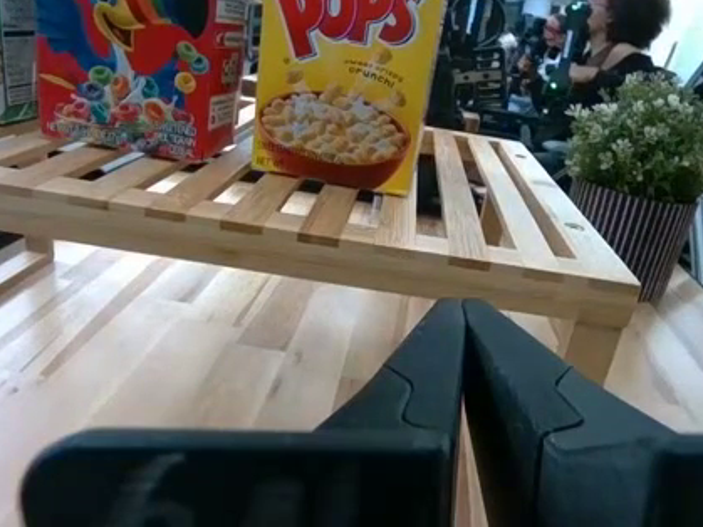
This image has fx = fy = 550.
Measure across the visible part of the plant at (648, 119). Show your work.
Physical size ≈ 13.6 cm
Edge pixels: (648, 76), (648, 198)
Size in the image = 198 - 76 = 122 px
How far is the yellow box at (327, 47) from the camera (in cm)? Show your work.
Physical size ≈ 7.1 cm
Edge pixels: (261, 40), (433, 59)
Size in the image = √((433 - 261)² + (59 - 40)²) = 173 px
Distance from the camera = focal length · physical size / size in the image = 550 · 7.1 / 173 = 22.6 cm
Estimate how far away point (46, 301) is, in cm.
41.7
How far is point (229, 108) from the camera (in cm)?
25.2
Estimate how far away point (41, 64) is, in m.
0.216
